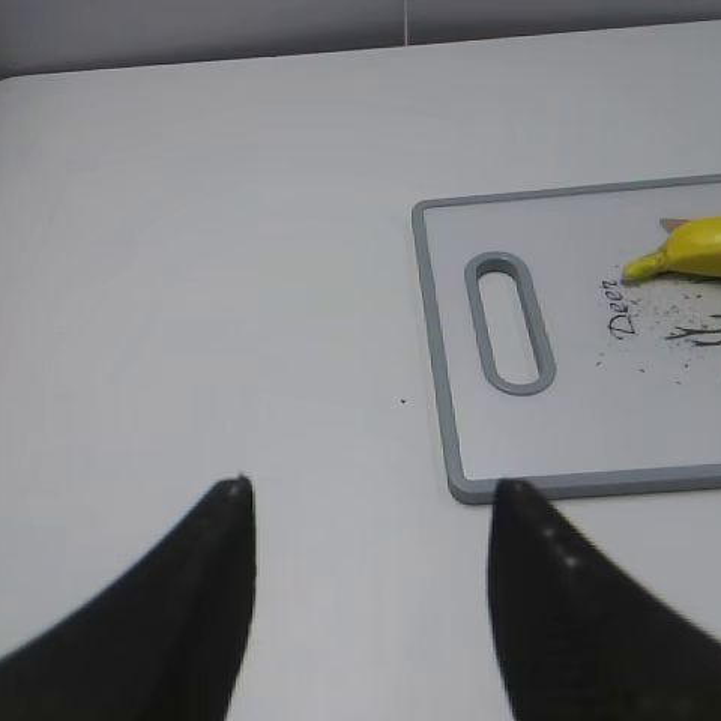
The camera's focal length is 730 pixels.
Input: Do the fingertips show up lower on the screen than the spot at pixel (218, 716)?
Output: No
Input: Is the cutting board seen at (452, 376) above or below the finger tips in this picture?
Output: Above
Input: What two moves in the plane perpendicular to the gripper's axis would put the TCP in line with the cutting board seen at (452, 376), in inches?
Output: Right 1.9 inches, down 3.7 inches
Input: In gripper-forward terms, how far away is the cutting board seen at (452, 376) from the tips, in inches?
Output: 11.1 inches
